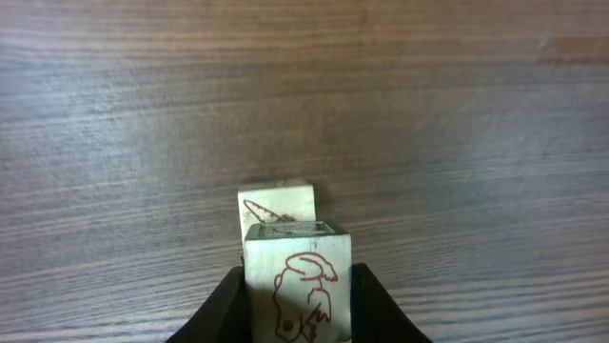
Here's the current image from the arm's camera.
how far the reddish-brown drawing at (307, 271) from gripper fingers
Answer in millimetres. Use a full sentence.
The Euclidean distance from the gripper fingertips to the reddish-brown drawing at (307, 271) is 14 millimetres.
